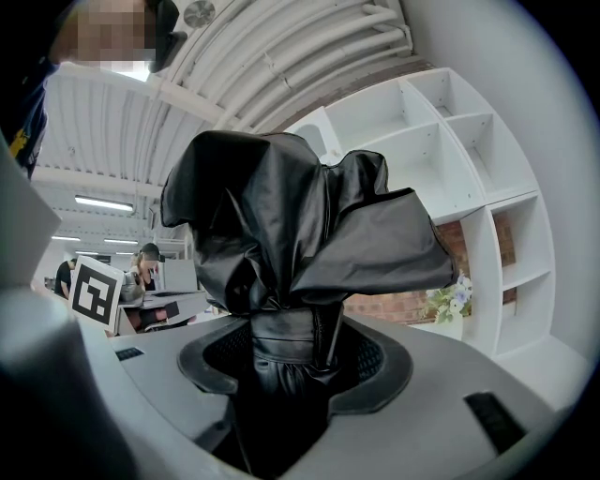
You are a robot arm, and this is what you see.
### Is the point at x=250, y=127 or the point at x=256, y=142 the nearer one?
the point at x=256, y=142

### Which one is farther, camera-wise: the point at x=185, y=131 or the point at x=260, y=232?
the point at x=185, y=131

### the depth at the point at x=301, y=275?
about 75 mm

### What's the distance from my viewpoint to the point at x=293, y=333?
about 78 mm

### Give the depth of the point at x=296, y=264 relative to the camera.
about 78 mm

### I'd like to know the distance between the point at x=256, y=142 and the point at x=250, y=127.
about 1489 mm

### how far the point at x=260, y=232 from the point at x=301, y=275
about 32 mm

